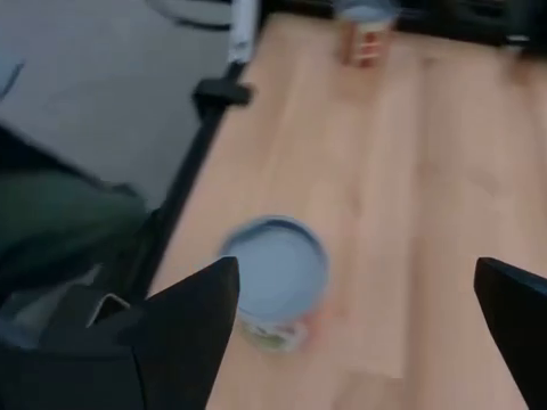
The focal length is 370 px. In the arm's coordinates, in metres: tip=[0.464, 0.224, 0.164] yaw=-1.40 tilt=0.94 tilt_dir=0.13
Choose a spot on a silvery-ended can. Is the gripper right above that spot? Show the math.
Silvery-ended can: at (359, 56)
Where the gripper would land: (328, 370)
Error right in the image: about 0.034 m
Error up in the image: about 0.328 m
Image right, in the arm's axes = (cos(yaw), sin(yaw)) = (cos(-1.40), sin(-1.40)) = (0.170, -0.985)
Image up, in the arm's axes = (-sin(yaw), cos(yaw)) = (0.985, 0.170)
Move = error right * image right + error up * image up = 0.034 * (0.170, -0.985) + 0.328 * (0.985, 0.170) = (0.329, 0.022) m
Goal = tip + move = (0.464, 0.224) + (0.329, 0.022) = (0.793, 0.246) m
Distance to move = sqrt(0.329^2 + 0.022^2) = 0.330 m
Lined up (within 0.02 m)? 0.330 >= 0.02, so no
